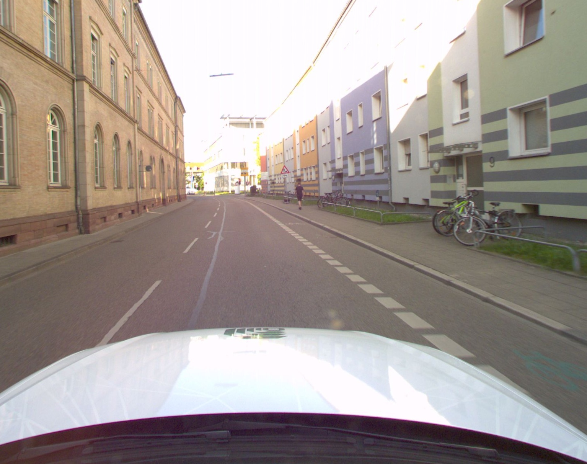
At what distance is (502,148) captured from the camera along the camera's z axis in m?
10.8

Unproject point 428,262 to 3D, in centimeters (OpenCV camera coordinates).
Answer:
(256, 55, 776)

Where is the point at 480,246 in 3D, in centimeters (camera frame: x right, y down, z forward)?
(411, 26, 898)

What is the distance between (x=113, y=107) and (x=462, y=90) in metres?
15.2

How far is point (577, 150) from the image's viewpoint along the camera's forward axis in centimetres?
865

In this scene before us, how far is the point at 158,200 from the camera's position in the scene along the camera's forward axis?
31.5 meters

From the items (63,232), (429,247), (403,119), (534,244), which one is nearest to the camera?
(534,244)

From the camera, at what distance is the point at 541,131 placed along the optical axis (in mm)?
10038

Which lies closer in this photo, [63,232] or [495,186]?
[495,186]

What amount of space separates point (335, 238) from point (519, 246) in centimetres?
500

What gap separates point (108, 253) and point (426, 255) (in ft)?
26.2

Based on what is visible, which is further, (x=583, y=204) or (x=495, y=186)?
(x=495, y=186)

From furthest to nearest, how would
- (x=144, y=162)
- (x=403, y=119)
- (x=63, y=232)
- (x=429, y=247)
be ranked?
1. (x=144, y=162)
2. (x=403, y=119)
3. (x=63, y=232)
4. (x=429, y=247)

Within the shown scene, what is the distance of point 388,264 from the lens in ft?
26.5

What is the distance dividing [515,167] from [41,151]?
45.1 feet

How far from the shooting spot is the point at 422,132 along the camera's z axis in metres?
14.9

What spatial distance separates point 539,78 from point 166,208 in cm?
2715

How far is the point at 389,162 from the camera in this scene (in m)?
17.9

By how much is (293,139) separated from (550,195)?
116 feet

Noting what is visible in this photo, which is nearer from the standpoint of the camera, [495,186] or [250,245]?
[250,245]

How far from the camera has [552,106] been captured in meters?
9.08

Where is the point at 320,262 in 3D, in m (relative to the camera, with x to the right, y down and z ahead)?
(0.52, 0.59, 8.12)

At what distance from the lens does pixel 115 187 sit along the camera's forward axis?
17.2 m
